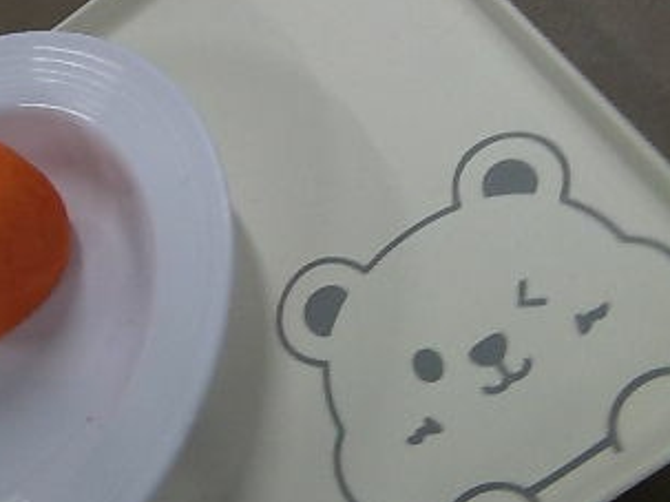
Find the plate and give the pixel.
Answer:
(74, 480)

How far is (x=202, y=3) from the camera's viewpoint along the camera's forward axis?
0.399 m

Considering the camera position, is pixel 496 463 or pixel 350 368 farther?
pixel 350 368

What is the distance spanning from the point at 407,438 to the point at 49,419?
127 mm

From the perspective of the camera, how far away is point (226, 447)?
1.067 ft

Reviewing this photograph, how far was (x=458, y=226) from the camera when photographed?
0.326m

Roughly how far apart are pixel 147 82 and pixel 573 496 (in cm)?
18.8

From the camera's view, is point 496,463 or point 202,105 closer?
point 496,463

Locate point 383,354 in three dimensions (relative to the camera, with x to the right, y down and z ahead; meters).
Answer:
(0.014, 0.031, 0.319)

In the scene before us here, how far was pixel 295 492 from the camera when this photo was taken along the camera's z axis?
1.025ft

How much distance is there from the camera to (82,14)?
0.407m

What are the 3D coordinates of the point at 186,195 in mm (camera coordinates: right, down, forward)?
(-48, -18, 331)

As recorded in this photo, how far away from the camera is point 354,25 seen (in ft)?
1.213

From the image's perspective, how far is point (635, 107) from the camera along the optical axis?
0.323 meters

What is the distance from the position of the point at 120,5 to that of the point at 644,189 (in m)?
0.220

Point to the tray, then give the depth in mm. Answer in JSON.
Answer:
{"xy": [494, 63], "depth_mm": 344}

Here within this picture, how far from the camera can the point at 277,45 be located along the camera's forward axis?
37.8 cm

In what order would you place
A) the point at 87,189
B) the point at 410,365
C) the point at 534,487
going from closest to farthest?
the point at 534,487
the point at 410,365
the point at 87,189

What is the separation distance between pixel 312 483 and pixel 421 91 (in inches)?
5.24
